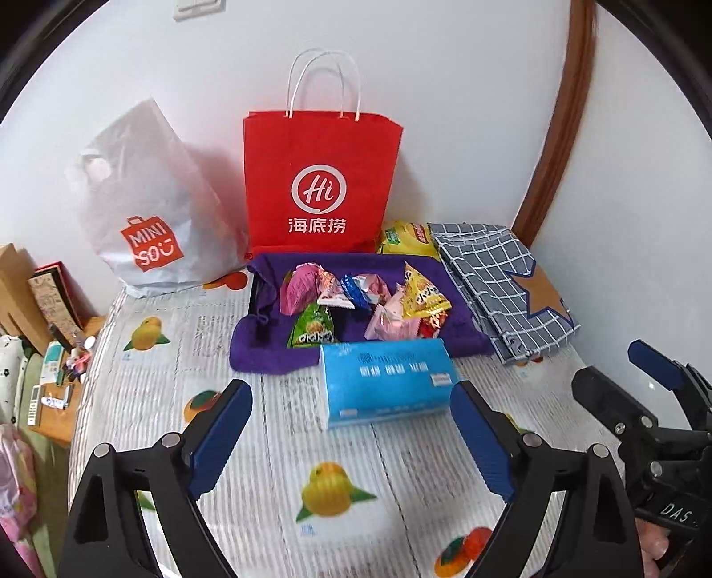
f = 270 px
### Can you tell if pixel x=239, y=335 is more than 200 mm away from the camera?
yes

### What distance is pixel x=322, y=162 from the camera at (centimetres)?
Depth: 36.0 cm.

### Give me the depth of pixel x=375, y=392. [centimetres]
About 27.5 cm from the camera.

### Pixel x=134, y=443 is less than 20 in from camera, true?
yes

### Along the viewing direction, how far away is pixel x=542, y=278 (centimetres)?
The camera is 51.0 cm from pixel x=542, y=278.

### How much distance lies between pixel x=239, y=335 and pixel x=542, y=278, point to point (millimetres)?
About 615 mm apart.

